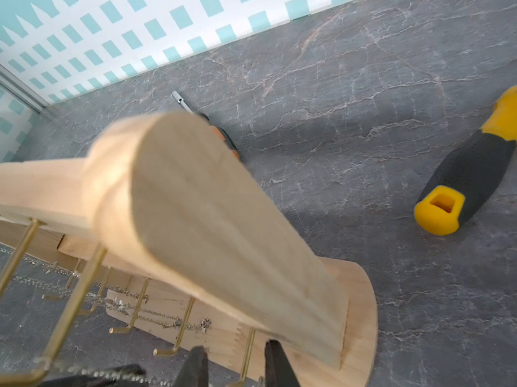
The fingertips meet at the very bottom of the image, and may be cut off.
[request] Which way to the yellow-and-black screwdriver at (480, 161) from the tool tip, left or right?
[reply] right
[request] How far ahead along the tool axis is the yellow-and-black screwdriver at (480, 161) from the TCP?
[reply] 109mm
